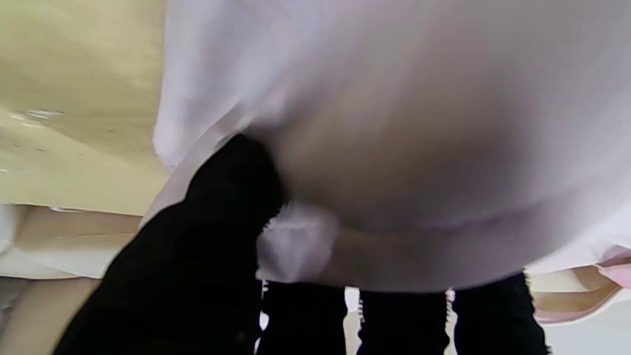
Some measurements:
**What's the z-distance of the pale fabric seen at (476, 87) from the camera? In centimeters, please.**
9.8

**Judging from the image, how far is pixel (576, 86) from pixel (365, 25)? In centimeters, please.**
5.2

**Which is the closer of the two, pixel (365, 25) or pixel (373, 251)?**
pixel (365, 25)

**What's the length of the vector from pixel (288, 79) to the pale fabric seen at (476, 87)? In centimeters, please.**
4.6

**Find the depth of pixel (321, 7). In centimeters, please.**
9.4

**What's the as-the-crow-flies distance from pixel (432, 287) to pixel (321, 7)? In centimeters, please.**
7.7

**Pixel (361, 219) is how far from pixel (373, 251)? In centimeters, please.**
1.0

**Could you estimate how far pixel (576, 86) is from the camera? In centimeters, please.**
9.8

